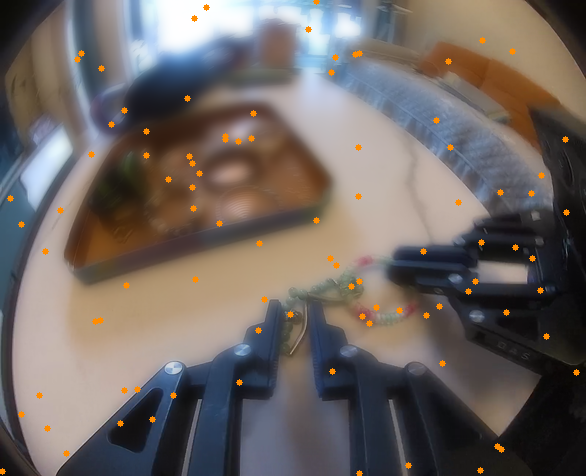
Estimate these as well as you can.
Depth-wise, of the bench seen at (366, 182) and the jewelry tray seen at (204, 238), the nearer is the jewelry tray.
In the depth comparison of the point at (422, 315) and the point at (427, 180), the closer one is the point at (422, 315).
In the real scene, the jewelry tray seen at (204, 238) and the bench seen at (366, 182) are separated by 15.7 cm, point to point.
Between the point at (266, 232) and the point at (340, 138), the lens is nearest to the point at (266, 232).
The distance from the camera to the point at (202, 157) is 22.2 cm.
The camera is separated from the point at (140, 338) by 11.2 cm.
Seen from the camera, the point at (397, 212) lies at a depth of 18.6 cm.
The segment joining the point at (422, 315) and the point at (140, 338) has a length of 18.8 cm.
